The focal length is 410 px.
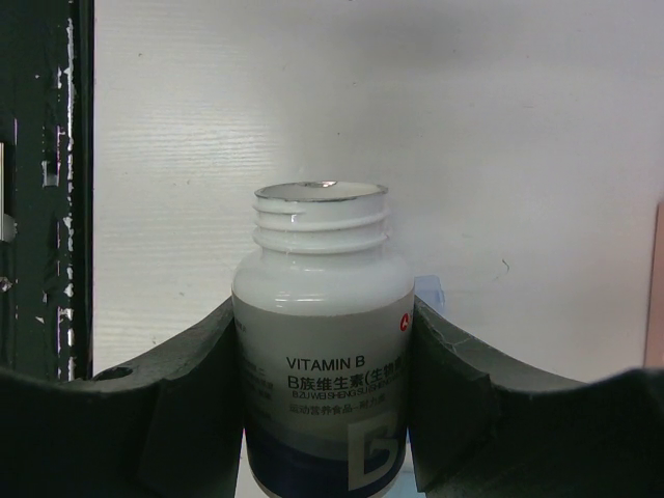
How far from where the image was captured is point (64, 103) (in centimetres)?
28.8

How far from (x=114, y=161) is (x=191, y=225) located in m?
0.073

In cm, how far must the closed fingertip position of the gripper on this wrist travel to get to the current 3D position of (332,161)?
17.0

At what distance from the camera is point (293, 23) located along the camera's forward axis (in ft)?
0.981

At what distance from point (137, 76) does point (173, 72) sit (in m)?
0.026

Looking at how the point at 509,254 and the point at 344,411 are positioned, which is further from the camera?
the point at 509,254

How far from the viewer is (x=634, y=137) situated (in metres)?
0.311

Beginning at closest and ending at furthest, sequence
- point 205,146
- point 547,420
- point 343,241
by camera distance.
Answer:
point 547,420, point 343,241, point 205,146

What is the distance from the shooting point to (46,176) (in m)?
0.287

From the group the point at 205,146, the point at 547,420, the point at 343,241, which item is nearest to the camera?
the point at 547,420

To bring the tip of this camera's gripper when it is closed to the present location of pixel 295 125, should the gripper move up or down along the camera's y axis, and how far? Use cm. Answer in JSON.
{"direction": "up", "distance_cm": 10.9}

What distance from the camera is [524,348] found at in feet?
0.997

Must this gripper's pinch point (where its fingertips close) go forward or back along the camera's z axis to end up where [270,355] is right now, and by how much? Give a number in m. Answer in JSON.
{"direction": "back", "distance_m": 0.053}

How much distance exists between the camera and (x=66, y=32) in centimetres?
28.9

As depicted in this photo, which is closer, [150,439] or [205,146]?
[150,439]

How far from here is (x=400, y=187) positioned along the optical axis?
0.301 metres

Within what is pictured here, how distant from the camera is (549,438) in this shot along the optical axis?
50mm

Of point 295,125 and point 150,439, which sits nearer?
point 150,439

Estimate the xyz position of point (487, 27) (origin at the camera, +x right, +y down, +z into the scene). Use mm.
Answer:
(118, -170, 306)

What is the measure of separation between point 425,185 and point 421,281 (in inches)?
3.18

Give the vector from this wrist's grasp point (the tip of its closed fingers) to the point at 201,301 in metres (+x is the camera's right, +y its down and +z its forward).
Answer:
(-0.092, 0.020, 0.143)

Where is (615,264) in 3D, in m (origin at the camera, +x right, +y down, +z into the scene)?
(0.218, 0.011, 0.308)

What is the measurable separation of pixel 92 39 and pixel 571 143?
0.365m

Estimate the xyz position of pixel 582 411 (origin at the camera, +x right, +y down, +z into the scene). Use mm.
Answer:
(27, 17, 43)

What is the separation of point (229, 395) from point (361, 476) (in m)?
0.040

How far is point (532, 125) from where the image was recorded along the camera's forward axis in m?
0.307

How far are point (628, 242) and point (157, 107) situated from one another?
1.212ft
